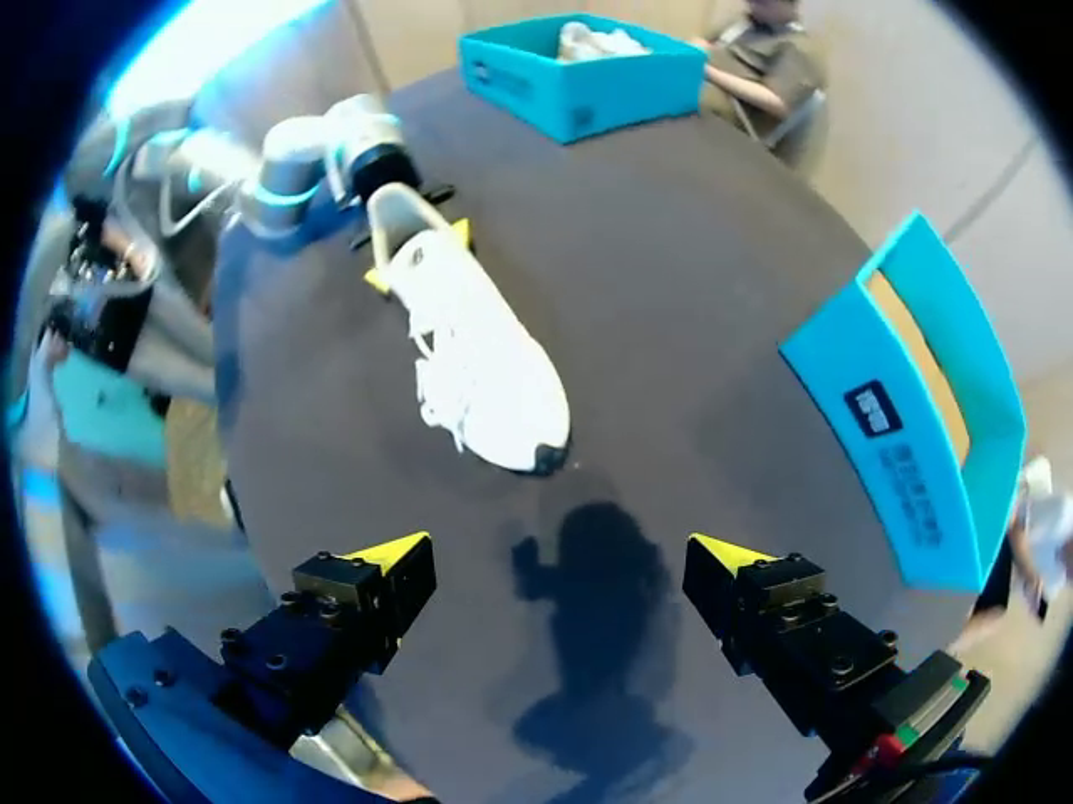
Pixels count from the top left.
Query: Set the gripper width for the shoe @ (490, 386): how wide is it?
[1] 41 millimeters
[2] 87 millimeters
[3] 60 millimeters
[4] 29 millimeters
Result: [2] 87 millimeters
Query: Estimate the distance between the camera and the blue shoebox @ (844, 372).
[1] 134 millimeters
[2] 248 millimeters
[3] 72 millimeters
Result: [2] 248 millimeters
